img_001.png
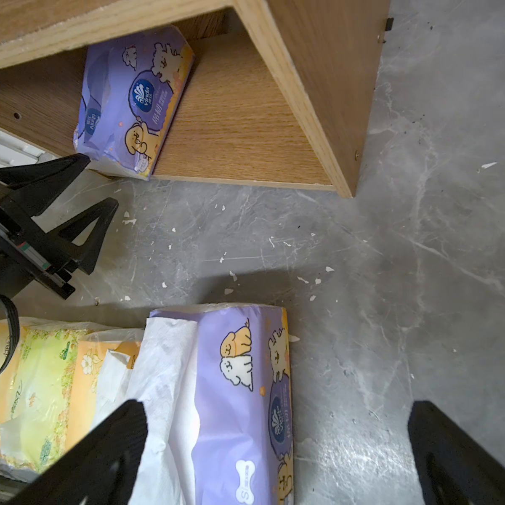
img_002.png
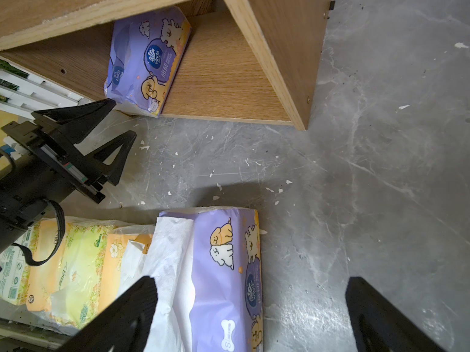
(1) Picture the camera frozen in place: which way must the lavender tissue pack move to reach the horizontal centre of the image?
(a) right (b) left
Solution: a
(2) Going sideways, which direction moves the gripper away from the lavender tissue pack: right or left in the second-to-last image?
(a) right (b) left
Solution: a
